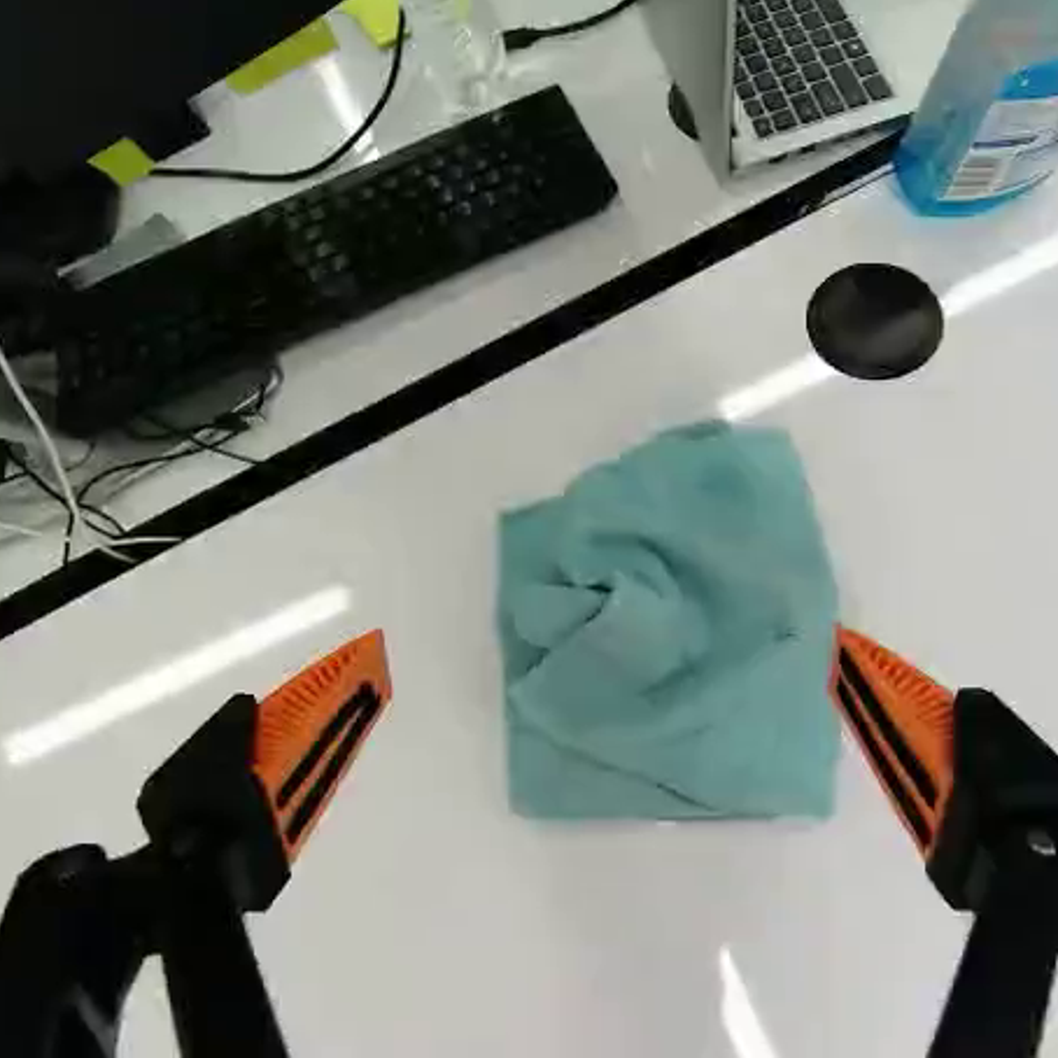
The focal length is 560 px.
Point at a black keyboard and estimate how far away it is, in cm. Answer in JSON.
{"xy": [199, 313], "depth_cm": 41.0}
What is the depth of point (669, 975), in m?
0.313
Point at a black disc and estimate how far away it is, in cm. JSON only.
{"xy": [872, 318], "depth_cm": 38.5}
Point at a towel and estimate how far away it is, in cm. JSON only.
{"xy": [665, 593], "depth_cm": 30.9}
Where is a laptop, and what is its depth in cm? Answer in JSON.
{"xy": [800, 45], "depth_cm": 41.0}
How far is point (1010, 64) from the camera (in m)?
0.282
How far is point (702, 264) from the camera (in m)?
0.423
